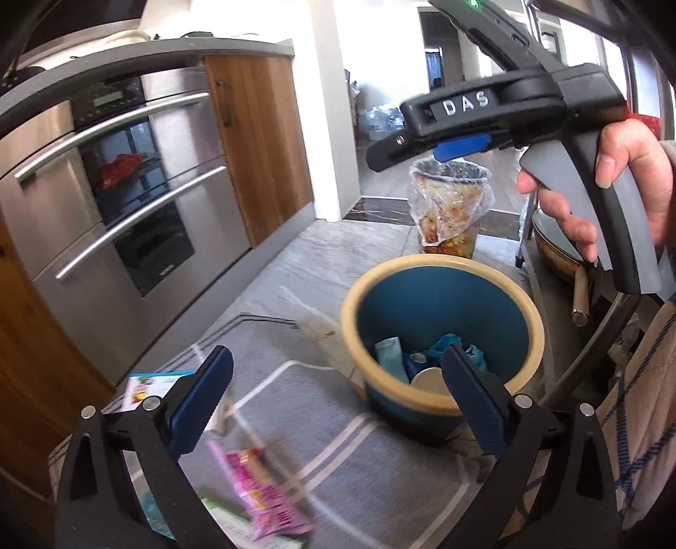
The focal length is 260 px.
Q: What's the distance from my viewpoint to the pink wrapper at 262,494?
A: 14.7 cm
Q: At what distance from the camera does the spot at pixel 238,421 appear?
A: 24.7 cm
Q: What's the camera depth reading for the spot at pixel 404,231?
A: 100.4 cm
